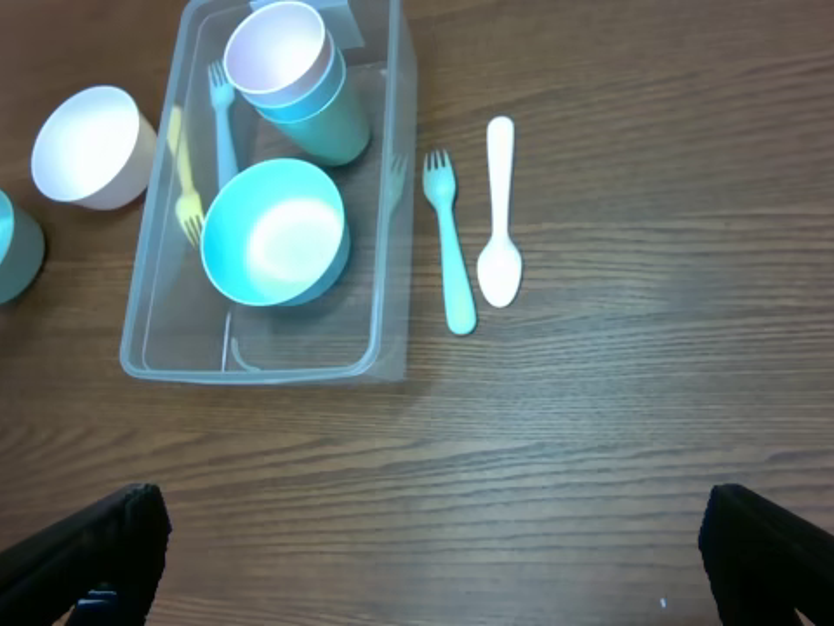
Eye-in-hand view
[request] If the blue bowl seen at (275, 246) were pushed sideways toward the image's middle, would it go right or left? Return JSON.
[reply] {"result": "right"}
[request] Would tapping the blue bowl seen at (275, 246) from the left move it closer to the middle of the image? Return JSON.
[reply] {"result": "yes"}
